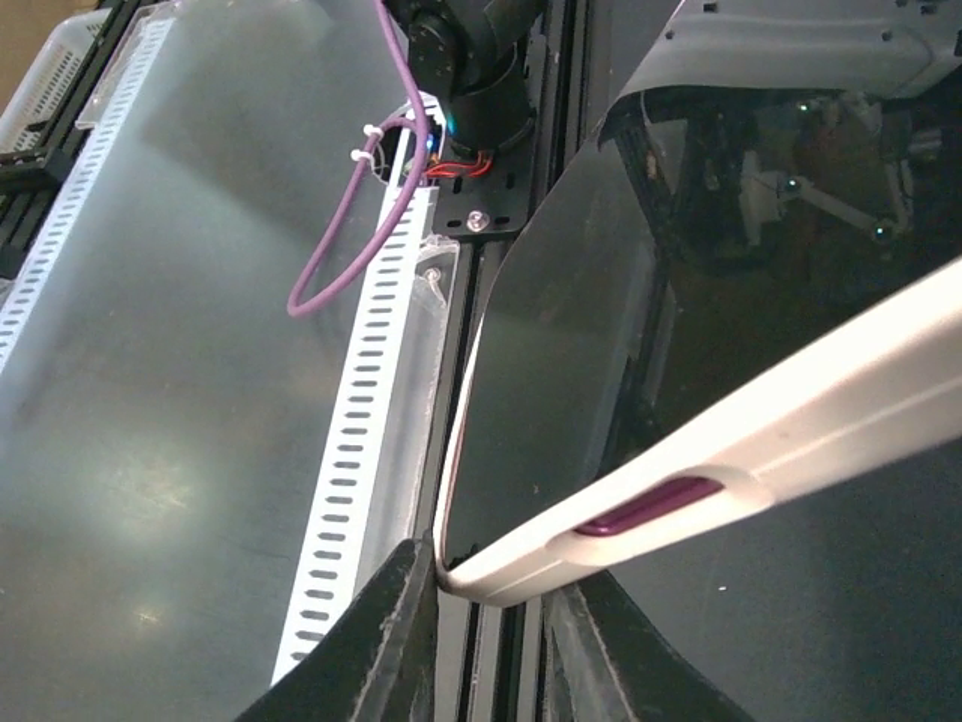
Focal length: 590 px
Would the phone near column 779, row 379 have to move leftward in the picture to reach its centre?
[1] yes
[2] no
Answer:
1
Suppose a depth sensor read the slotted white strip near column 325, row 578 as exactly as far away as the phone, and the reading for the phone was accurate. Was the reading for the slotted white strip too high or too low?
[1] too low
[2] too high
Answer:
1
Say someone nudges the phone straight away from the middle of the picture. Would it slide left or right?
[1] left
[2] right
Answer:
2
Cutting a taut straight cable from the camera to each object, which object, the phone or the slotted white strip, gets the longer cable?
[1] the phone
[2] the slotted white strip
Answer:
2
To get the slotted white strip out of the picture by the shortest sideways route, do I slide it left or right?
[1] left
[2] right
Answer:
1
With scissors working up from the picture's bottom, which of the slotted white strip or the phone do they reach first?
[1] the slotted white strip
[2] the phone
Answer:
1
